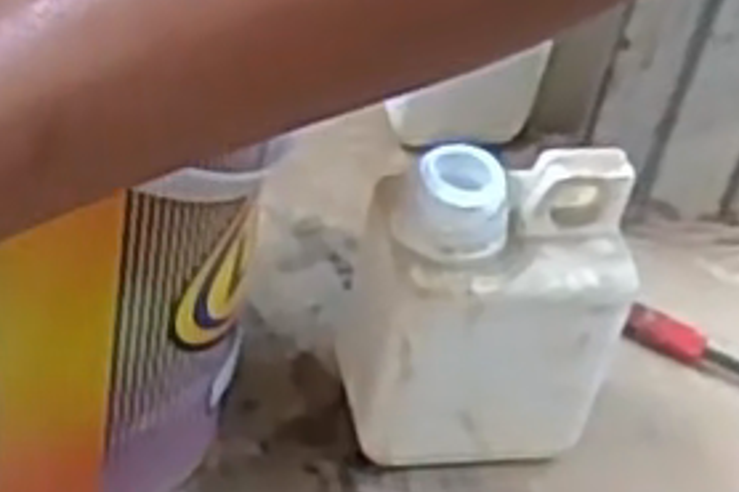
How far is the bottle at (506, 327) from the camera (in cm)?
59.8
